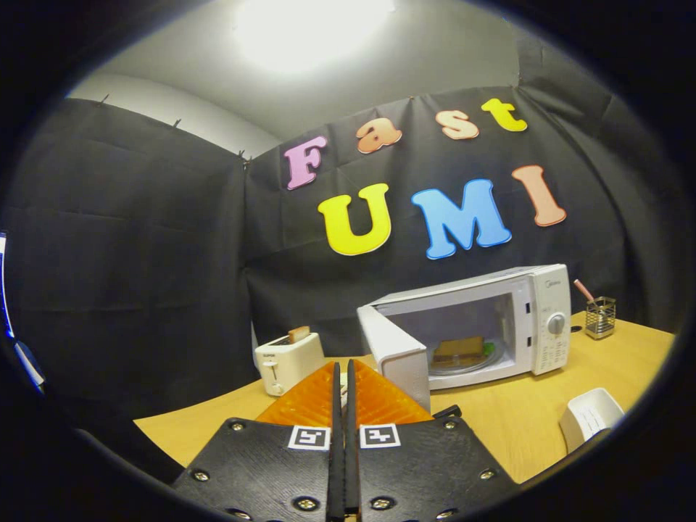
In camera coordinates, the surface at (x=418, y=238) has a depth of 86.2 centimeters.
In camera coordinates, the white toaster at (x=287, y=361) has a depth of 53.2 centimeters.
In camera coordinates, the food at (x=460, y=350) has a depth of 43.9 centimeters.
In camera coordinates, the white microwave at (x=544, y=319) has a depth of 29.7 centimeters.
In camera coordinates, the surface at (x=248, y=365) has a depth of 98.3 centimeters.
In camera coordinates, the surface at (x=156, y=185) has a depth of 75.2 centimeters.
